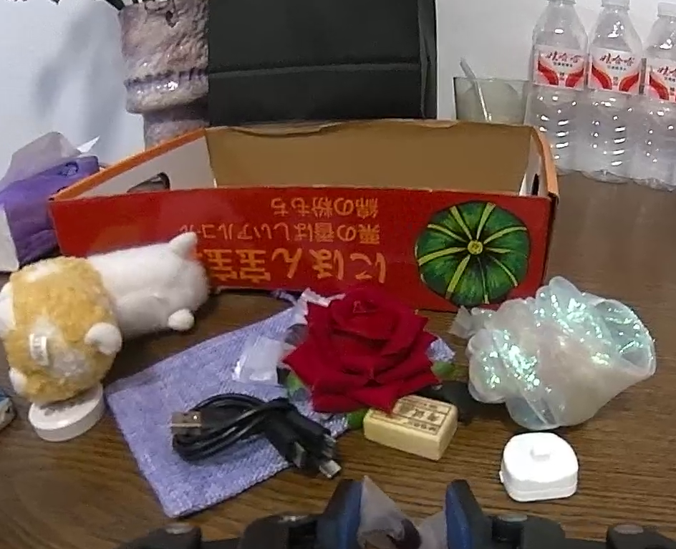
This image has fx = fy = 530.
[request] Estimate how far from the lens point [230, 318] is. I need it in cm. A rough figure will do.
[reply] 30
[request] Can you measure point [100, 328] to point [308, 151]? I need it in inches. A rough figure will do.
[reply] 13
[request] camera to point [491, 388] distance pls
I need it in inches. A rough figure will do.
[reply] 7
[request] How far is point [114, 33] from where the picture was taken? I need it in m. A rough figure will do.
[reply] 0.75
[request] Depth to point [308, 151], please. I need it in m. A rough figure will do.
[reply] 0.51
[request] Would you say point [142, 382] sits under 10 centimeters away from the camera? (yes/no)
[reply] No.
